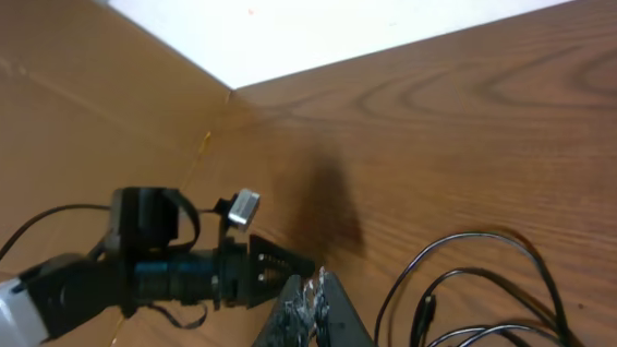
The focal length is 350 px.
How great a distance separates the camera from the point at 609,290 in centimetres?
26.5

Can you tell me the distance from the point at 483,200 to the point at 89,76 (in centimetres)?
81.9

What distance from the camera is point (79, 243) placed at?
778 millimetres

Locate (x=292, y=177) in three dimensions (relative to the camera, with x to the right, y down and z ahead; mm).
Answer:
(-28, 7, 609)

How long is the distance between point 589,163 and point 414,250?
0.584ft

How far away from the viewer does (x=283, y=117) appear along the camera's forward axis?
0.720m

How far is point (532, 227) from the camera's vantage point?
12.58 inches

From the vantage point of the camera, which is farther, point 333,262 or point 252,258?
point 333,262

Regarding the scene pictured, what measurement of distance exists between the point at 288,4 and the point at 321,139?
223 millimetres

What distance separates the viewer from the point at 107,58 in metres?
0.794

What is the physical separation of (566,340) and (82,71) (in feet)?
3.023

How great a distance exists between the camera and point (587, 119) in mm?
328

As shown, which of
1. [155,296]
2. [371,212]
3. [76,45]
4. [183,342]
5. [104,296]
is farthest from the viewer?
[76,45]

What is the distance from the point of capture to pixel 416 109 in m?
0.478

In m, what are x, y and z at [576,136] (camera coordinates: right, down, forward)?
(0.247, -0.034, 0.328)

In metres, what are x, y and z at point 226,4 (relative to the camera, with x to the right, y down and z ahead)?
(-0.148, -0.303, 0.635)

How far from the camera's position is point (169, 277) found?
36.2 centimetres

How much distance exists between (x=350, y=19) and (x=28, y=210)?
74.0 cm

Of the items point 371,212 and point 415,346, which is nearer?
point 415,346

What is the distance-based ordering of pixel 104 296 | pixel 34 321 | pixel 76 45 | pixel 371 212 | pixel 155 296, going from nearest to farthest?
pixel 34 321
pixel 104 296
pixel 155 296
pixel 371 212
pixel 76 45

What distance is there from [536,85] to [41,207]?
899mm

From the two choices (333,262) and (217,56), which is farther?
(217,56)

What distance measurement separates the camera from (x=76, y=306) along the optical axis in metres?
0.306
